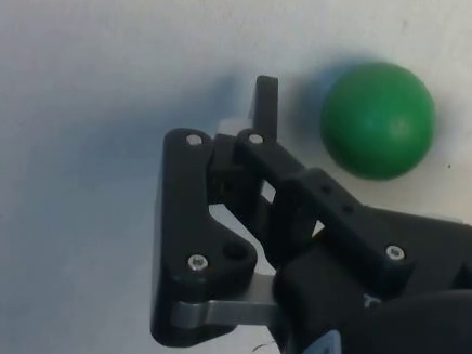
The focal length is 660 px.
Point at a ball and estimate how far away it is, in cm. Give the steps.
Pixel: (376, 119)
Edges: (337, 80), (419, 162)
Apparent span = √((419 - 337)² + (162 - 80)²) = 116 px
Real span ≈ 4.3 cm
Depth = focal length · real span / apparent span = 660 · 4.3 / 116 = 24.5 cm
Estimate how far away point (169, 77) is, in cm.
25.7
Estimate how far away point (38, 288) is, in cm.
31.7
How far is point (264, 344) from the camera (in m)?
0.362
